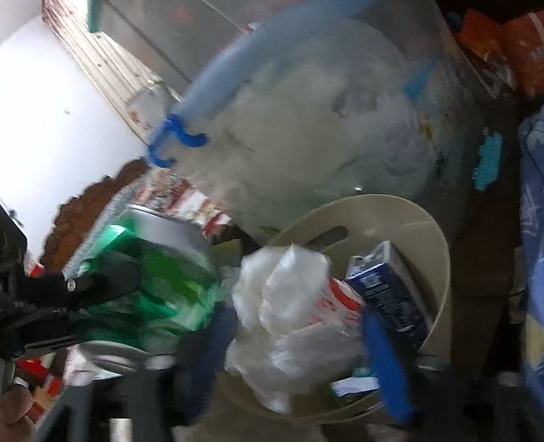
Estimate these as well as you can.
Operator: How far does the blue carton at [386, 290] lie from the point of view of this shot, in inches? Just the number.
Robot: 9.8
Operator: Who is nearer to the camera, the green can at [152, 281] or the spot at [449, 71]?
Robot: green can at [152, 281]
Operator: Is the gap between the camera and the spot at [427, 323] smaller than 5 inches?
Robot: nope
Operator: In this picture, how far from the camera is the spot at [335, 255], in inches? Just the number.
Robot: 12.3
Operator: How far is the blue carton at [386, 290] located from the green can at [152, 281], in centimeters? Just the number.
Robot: 20.7
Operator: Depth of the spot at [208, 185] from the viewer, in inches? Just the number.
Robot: 18.6
